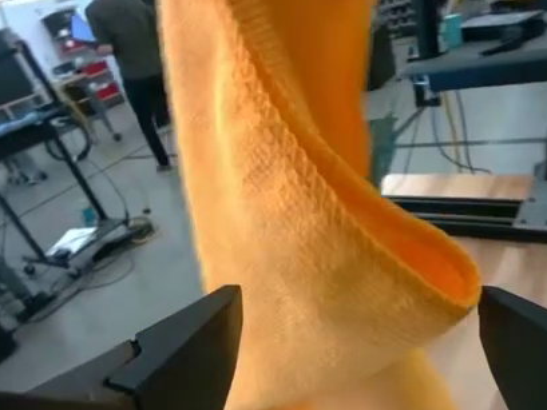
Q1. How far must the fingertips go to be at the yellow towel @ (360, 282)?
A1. Around 0.3 inches

